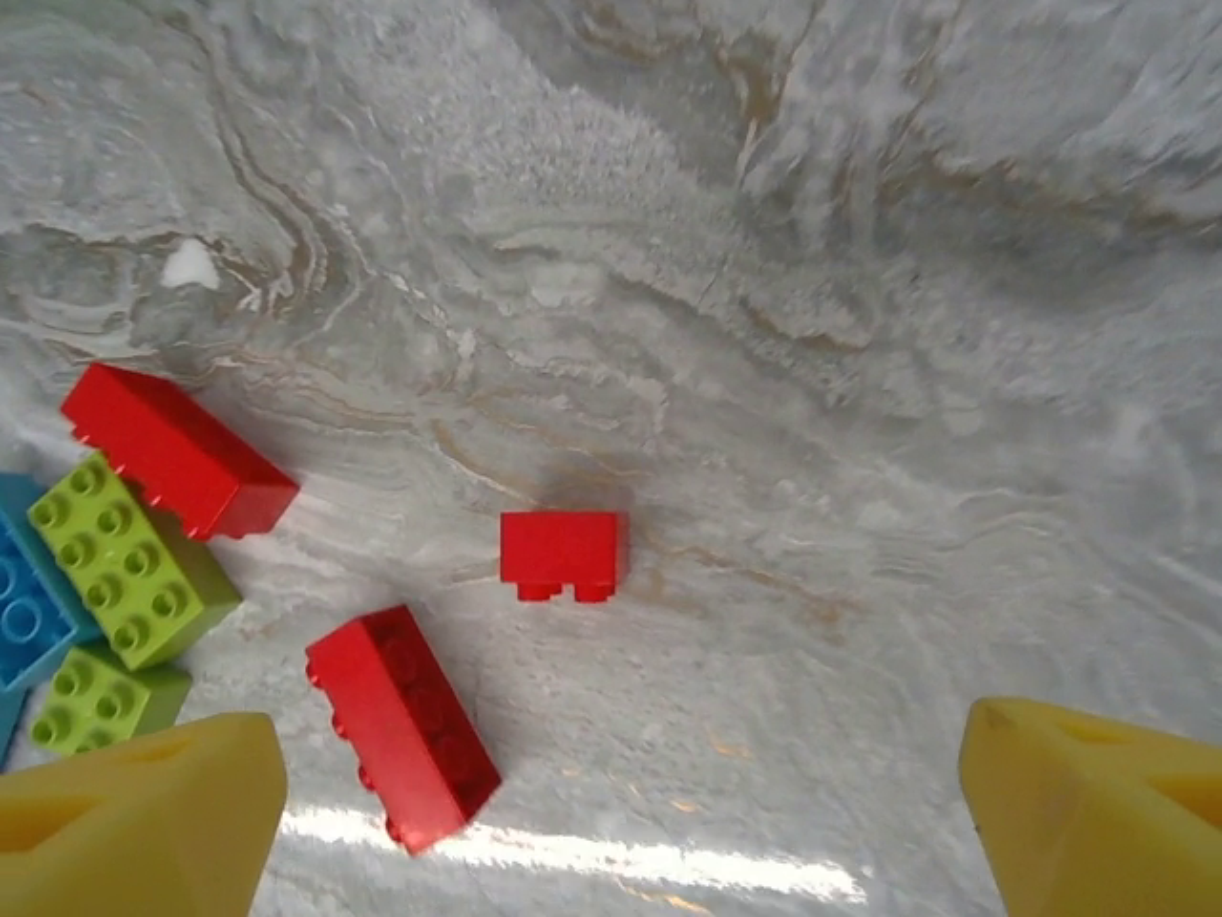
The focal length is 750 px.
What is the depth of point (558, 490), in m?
0.23
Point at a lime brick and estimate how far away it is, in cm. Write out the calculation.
Position in the image: (132, 558)
Edge pixels: (59, 481), (195, 641)
Span in the image = √((195 − 59)² + (641 − 481)²) = 210 px
True span ≈ 6.6 cm
Depth = focal length × true span / span in the image = 750 × 6.6 / 210 = 23.6 cm
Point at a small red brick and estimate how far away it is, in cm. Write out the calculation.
Position in the image: (564, 551)
Edge pixels: (501, 556), (625, 556)
Span in the image = 625 − 501 = 124 px
True span ≈ 3.3 cm
Depth = focal length × true span / span in the image = 750 × 3.3 / 124 = 20.0 cm
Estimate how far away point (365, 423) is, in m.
0.24
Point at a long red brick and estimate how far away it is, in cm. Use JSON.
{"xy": [403, 723], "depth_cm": 20.0}
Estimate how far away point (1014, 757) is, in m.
0.08
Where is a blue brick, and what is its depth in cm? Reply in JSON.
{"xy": [29, 602], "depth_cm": 23.0}
